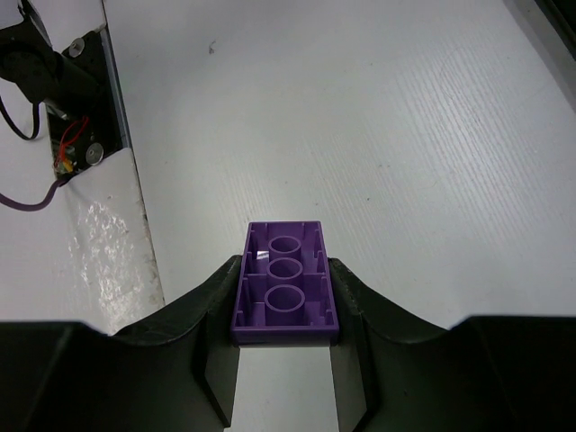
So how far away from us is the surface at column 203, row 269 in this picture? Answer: It's about 0.371 m away.
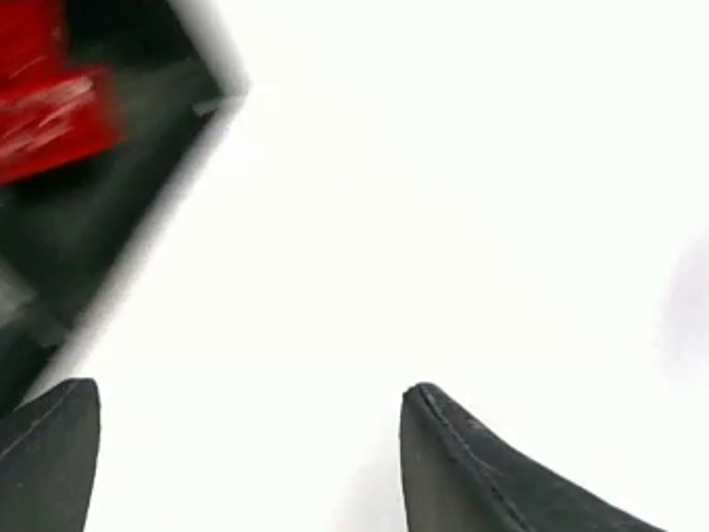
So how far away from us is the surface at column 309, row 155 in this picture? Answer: It's about 0.389 m away.
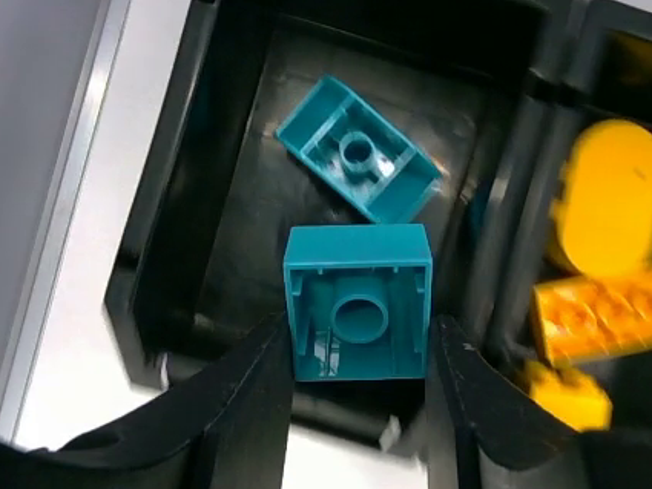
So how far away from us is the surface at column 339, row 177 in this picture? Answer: It's about 0.227 m away.
